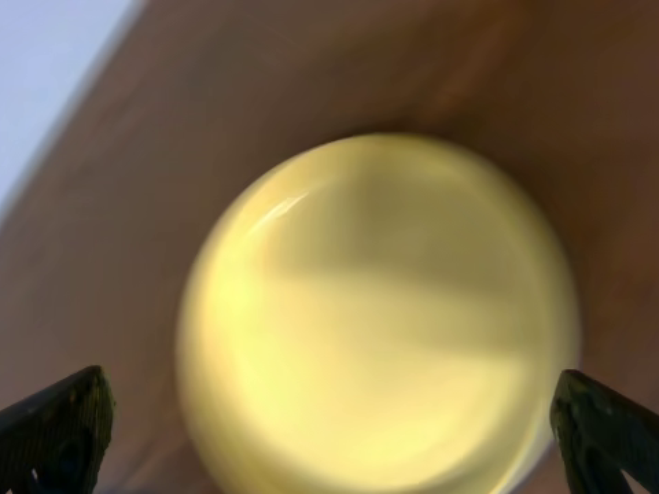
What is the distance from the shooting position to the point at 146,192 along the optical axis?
0.351m

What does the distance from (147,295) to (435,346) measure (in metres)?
0.217

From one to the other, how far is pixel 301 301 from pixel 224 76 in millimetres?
197

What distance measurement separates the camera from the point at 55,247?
398 mm

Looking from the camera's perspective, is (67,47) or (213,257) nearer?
(213,257)

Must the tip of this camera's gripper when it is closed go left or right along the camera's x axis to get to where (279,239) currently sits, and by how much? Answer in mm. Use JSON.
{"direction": "left", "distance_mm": 28}

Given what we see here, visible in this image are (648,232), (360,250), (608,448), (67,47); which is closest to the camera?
(608,448)

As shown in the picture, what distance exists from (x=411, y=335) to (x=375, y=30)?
18.7 centimetres

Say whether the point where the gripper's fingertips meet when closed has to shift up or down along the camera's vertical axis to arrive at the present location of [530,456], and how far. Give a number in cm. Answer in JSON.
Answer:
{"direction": "down", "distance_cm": 4.6}

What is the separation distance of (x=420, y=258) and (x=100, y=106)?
0.354m

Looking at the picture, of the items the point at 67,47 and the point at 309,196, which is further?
the point at 67,47

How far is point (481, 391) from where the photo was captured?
7.50 inches

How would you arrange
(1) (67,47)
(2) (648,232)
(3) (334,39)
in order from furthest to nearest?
(1) (67,47), (3) (334,39), (2) (648,232)

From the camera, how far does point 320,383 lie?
0.740ft

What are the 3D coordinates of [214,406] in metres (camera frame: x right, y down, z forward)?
(-0.063, 0.088, 0.246)

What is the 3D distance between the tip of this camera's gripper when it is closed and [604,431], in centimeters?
5.2

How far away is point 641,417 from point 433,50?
22.6 cm

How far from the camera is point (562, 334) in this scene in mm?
181

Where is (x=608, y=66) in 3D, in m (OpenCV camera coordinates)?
(0.128, -0.083, 0.202)

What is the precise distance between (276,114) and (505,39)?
147mm

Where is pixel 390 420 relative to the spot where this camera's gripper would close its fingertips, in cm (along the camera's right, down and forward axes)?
(2.9, 4.6, 11.2)

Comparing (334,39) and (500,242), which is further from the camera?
(334,39)

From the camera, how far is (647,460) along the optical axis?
68 mm

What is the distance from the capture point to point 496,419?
0.185 metres

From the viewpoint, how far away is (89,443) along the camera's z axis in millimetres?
88

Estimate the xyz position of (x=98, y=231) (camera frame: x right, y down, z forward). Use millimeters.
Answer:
(-195, -13, 372)

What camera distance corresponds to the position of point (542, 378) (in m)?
0.177
